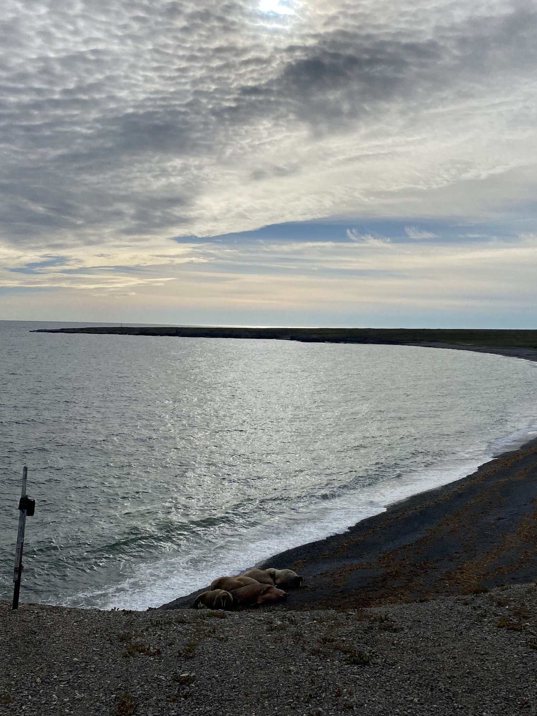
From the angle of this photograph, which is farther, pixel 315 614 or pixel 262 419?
pixel 262 419

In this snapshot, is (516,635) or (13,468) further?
(13,468)

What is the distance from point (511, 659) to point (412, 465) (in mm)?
26863

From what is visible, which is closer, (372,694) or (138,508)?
(372,694)

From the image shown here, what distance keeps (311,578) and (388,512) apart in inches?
350

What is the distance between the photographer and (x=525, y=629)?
13987 mm

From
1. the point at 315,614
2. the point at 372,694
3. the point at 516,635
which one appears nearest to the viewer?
the point at 372,694

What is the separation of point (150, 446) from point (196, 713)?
118 feet

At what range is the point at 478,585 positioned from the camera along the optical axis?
19.4m

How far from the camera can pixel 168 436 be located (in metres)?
51.0

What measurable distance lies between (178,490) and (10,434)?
23.5m

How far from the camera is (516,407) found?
6189cm

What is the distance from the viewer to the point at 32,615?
53.9 feet

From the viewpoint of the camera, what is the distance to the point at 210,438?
51038 millimetres

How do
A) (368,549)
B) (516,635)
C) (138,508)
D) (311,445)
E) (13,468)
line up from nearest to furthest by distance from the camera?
(516,635)
(368,549)
(138,508)
(13,468)
(311,445)

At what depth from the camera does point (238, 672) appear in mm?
12799

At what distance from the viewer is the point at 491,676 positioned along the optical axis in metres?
12.0

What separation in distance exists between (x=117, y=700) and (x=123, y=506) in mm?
19818

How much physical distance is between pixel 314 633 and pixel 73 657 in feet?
20.9

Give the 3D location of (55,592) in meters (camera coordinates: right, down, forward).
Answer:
(-8.40, 9.31, 21.28)

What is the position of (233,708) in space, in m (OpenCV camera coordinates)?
(-0.75, 7.53, 11.39)

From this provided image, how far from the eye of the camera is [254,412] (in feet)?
226

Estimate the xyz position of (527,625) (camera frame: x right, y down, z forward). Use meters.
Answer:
(7.07, 7.32, 14.21)
